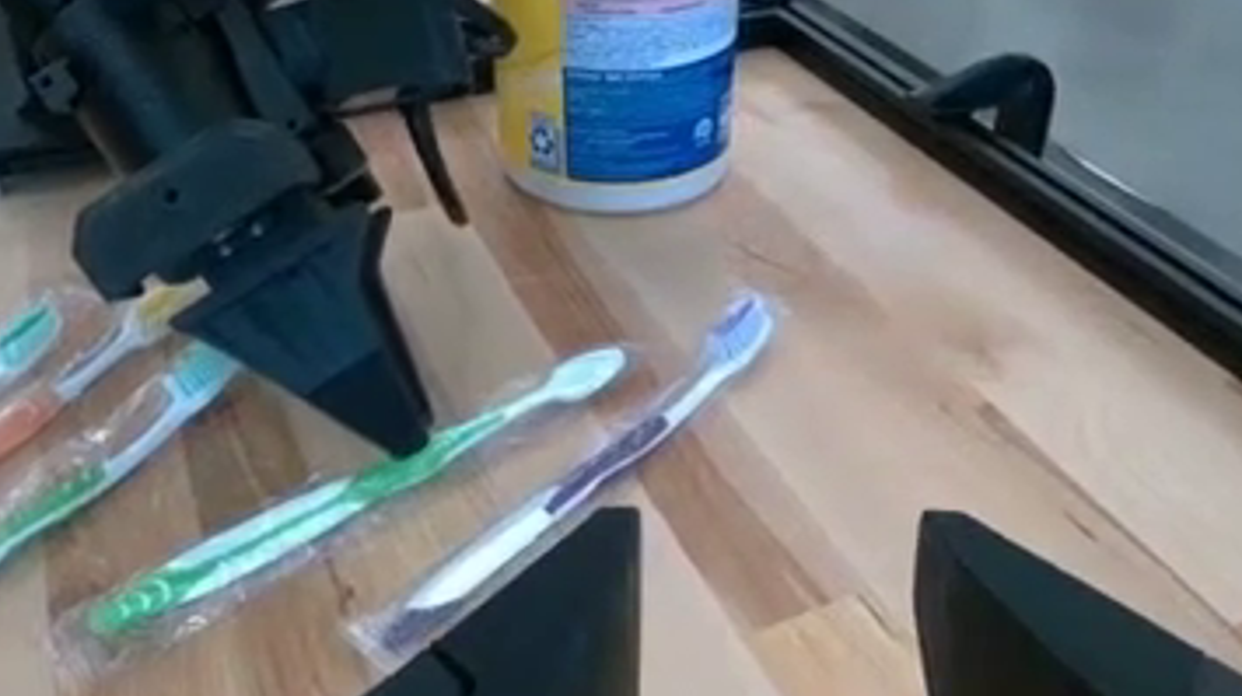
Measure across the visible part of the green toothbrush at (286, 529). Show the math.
Actual size: about 19.0 cm
Edge pixels: (89, 628), (624, 361)
Size in pixels = sqrt((624 - 89)^2 + (628 - 361)^2) = 598 px
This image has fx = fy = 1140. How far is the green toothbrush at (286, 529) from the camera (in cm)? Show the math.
Distance = focal length * actual size / size in pixels = 1140 * 19.0 / 598 = 36.2 cm
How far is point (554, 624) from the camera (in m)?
0.079
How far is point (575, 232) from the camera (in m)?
0.494
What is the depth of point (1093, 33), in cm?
307.8
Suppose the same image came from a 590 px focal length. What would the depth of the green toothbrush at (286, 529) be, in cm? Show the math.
Distance = focal length * actual size / size in pixels = 590 * 19.0 / 598 = 18.7 cm
